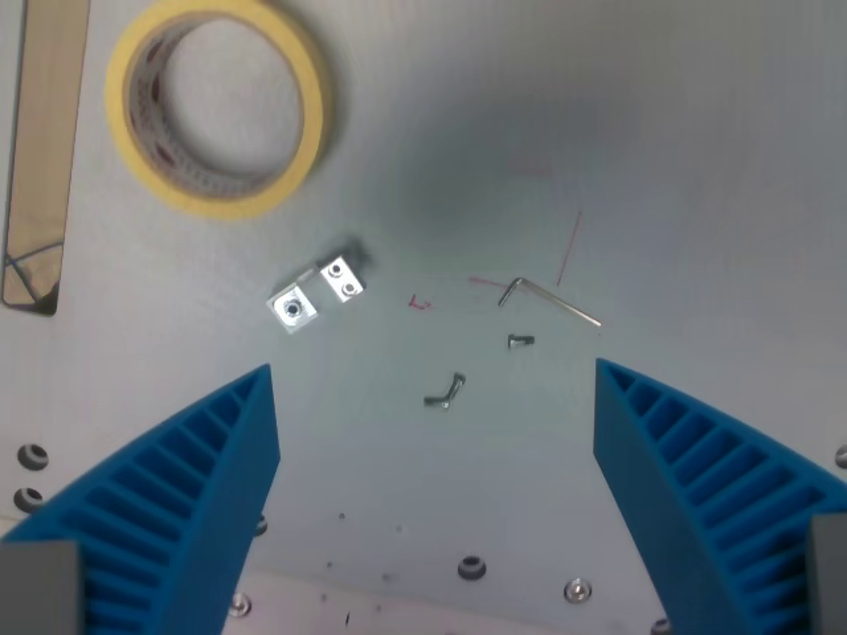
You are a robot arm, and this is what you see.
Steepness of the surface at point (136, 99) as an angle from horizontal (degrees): 87
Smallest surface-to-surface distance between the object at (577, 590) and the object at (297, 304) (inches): 9.3
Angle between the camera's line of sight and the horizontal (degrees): 71
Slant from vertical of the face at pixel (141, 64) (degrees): 5
